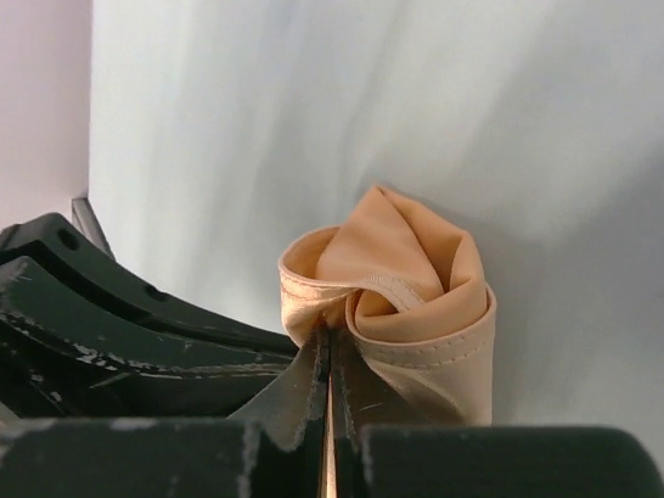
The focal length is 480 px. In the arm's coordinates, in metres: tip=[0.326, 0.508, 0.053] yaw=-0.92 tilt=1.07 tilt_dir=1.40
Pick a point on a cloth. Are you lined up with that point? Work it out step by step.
Cloth: pixel (397, 291)
Going straight down, the gripper lands at: (420, 309)
Offset right in the image ~ 0.028 m (measured parallel to the ground, though from here the point appears left of the landing spot)
Offset up in the image ~ 0.018 m
Image right, in the arm's axes = (cos(yaw), sin(yaw)) = (cos(-0.92), sin(-0.92)) = (0.606, -0.796)
Image up, in the arm's axes = (-sin(yaw), cos(yaw)) = (0.796, 0.606)
Move = offset right * image right + offset up * image up = 0.028 * (0.606, -0.796) + 0.018 * (0.796, 0.606) = (0.031, -0.011) m
Target = tip + move = (0.326, 0.508) + (0.031, -0.011) = (0.357, 0.497) m
Distance to move = sqrt(0.031**2 + (-0.011)**2) = 0.033 m
Lined up (within 0.02 m)? 0.033 >= 0.02, so no
